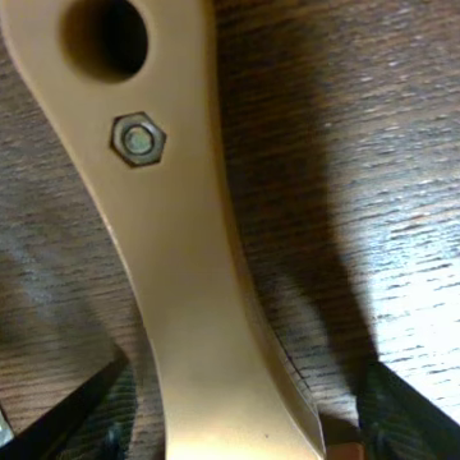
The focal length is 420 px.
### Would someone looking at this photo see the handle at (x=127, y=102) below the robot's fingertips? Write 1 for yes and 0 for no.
0

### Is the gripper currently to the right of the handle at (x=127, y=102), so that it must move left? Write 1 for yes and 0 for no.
1

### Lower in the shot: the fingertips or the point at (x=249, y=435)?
the point at (x=249, y=435)

